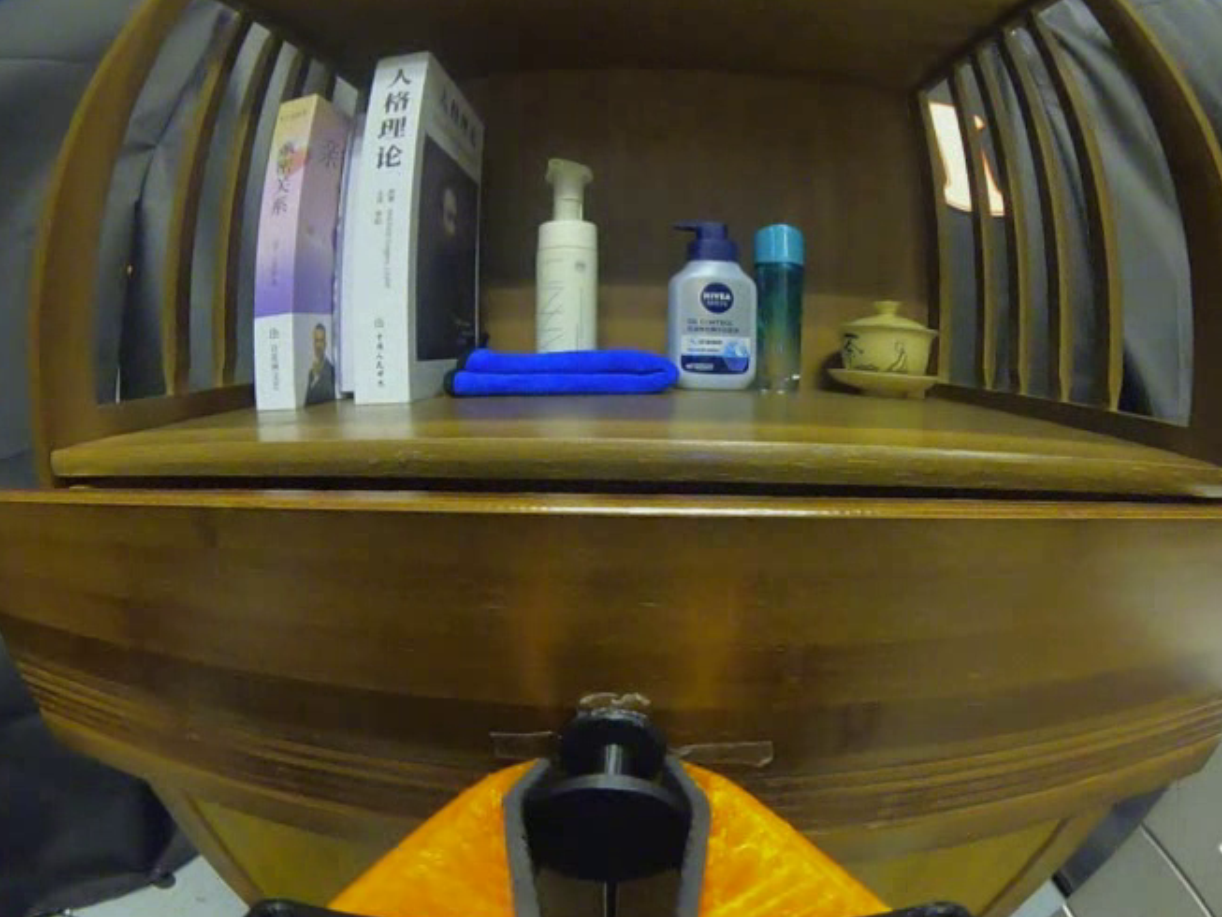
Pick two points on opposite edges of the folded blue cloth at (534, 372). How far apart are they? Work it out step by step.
Actual size ~ 13.2 cm
Endpoints: (453, 374), (678, 371)
Size in the image = sqrt((678 - 453)**2 + (374 - 371)**2) = 225 px
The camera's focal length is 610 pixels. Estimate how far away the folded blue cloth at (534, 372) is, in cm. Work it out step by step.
Depth = focal length * actual size / size in the image = 610 * 13.2 / 225 = 35.8 cm
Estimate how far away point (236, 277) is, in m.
0.309
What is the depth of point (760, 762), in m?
0.155
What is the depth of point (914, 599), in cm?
13.9
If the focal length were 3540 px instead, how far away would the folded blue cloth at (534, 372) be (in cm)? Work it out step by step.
Depth = focal length * actual size / size in the image = 3540 * 13.2 / 225 = 207.7 cm
